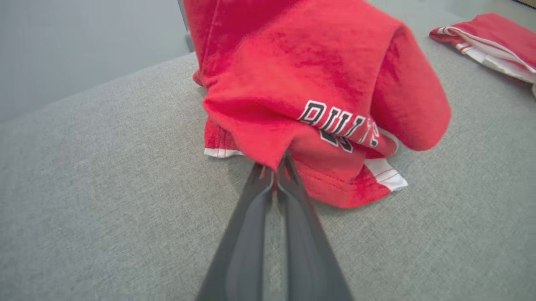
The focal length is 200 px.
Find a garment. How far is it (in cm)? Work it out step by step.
Pixel: (314, 75)
Opposite edges: (203, 104), (448, 104)
Span in the image = 448 − 203 = 245 px
Actual span ≈ 13.9 cm
Depth = focal length × actual span ÷ span in the image = 200 × 13.9 ÷ 245 = 11.3 cm
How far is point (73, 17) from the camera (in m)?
0.419
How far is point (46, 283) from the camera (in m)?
0.124
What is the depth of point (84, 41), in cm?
45.8
